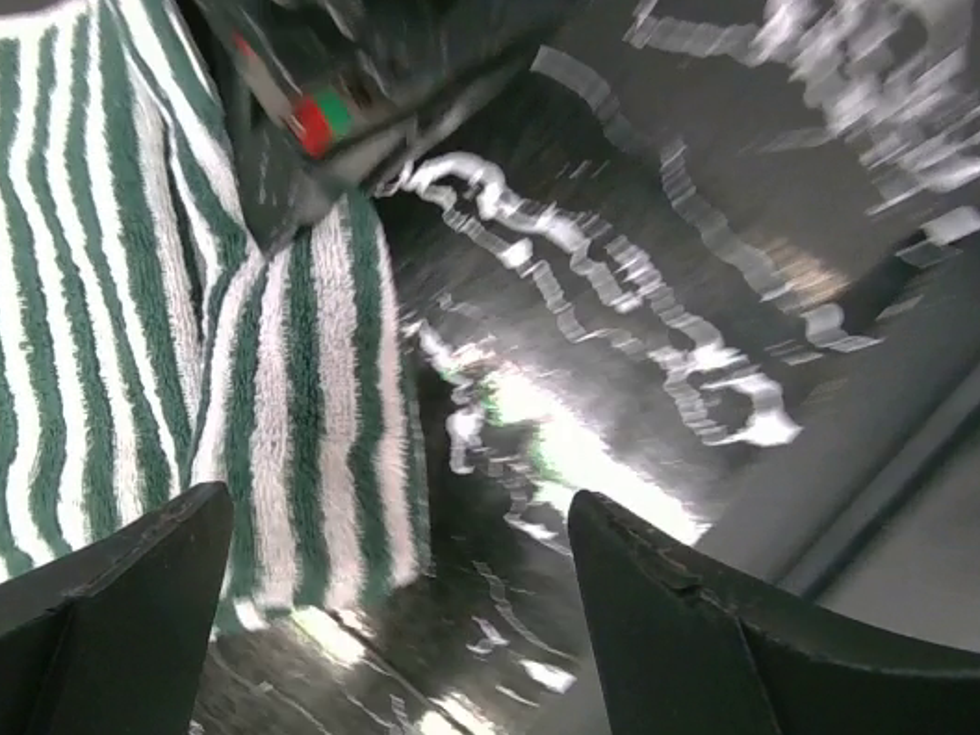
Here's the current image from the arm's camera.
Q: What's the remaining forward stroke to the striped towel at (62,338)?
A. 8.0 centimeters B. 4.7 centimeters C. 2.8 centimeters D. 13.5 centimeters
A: A.
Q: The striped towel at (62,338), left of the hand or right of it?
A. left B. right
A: A.
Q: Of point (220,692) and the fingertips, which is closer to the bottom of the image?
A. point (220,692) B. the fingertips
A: A.
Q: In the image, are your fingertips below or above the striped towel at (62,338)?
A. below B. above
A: A.
